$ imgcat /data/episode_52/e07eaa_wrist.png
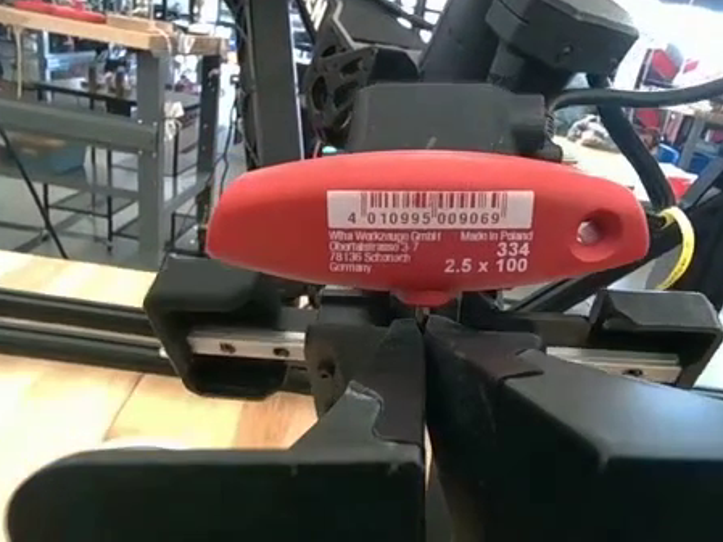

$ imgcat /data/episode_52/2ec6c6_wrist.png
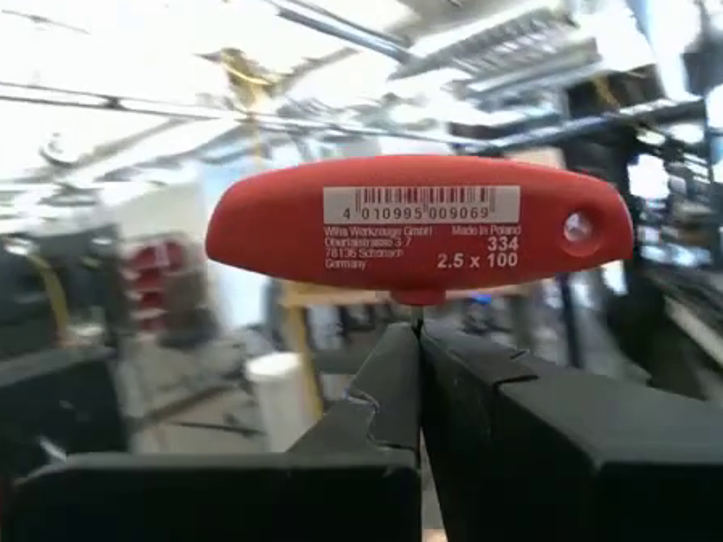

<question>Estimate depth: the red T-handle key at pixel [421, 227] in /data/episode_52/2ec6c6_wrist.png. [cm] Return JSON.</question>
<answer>{"estimate_cm": 10.1}</answer>
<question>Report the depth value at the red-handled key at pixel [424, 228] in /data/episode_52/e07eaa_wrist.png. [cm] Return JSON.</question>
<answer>{"estimate_cm": 8.6}</answer>
